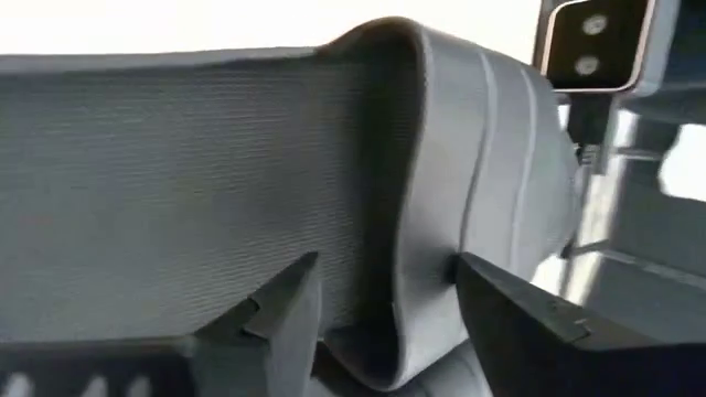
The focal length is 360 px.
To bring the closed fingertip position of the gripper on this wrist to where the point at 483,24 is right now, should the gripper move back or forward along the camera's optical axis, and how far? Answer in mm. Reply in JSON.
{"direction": "forward", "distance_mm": 65}

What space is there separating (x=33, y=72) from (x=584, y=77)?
0.708ft

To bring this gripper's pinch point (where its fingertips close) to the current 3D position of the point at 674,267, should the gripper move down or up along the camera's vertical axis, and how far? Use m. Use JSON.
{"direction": "down", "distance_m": 0.318}

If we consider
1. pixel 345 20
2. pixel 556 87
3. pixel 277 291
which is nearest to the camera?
pixel 277 291

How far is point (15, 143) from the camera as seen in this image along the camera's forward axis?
89 millimetres

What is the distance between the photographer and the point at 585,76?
17.6 centimetres

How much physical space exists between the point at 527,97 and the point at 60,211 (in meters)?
0.143

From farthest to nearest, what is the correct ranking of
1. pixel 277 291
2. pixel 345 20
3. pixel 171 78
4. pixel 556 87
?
pixel 556 87
pixel 345 20
pixel 171 78
pixel 277 291

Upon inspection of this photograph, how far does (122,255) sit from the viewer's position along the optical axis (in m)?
0.108

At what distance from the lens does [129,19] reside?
0.355ft

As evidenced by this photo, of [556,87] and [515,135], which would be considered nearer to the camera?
[515,135]

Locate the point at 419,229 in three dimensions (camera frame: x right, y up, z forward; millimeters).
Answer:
(17, -7, 96)

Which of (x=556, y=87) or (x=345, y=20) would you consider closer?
(x=345, y=20)

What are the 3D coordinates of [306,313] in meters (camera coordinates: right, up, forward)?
(-0.012, -0.026, 0.083)

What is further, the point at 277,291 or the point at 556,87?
the point at 556,87

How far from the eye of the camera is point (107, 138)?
3.90 inches

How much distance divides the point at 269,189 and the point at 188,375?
9.2cm

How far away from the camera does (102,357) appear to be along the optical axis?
3.5 cm

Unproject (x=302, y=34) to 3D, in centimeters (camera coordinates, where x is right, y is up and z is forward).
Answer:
(-2.0, 6.3, 13.4)

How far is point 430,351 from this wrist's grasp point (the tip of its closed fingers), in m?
0.033

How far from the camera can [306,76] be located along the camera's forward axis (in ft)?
0.392

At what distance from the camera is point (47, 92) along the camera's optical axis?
0.298 ft

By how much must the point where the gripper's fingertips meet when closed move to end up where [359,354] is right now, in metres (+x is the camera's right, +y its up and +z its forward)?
(-0.009, -0.037, 0.021)

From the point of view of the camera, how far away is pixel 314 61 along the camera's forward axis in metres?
0.119

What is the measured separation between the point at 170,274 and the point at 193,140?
0.044 metres

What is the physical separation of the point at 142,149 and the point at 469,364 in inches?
5.55

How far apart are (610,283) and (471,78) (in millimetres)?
2475
